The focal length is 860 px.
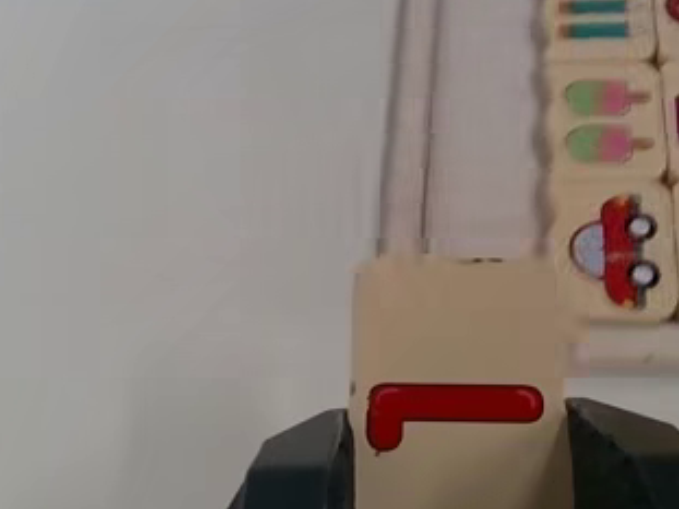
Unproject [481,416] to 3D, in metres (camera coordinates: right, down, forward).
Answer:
(0.016, 0.018, 0.095)

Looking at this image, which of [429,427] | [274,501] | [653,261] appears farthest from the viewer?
[653,261]

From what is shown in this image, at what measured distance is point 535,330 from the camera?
99 mm

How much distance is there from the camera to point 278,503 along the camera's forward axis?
74mm

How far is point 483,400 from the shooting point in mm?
96

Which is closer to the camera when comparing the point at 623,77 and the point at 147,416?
the point at 147,416

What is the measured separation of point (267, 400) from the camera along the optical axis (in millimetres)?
184

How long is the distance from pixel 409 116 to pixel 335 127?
0.019 m

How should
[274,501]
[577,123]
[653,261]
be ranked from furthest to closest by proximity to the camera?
[577,123], [653,261], [274,501]

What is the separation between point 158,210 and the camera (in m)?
0.216

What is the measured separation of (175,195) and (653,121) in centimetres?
11.7

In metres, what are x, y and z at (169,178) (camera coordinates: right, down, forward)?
(-0.042, -0.019, 0.221)

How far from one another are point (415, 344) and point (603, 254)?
103 millimetres

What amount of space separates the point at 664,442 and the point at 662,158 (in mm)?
134

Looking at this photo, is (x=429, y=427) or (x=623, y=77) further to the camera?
(x=623, y=77)

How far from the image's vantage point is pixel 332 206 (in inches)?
8.22

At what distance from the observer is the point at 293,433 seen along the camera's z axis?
9.1cm

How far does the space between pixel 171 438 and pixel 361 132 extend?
0.088 meters

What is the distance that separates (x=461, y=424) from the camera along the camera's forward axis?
0.312ft

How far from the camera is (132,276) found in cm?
20.7

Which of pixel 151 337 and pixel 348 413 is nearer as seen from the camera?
pixel 348 413

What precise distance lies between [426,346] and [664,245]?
109mm

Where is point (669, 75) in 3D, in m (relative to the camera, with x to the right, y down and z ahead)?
(0.081, -0.044, 0.212)
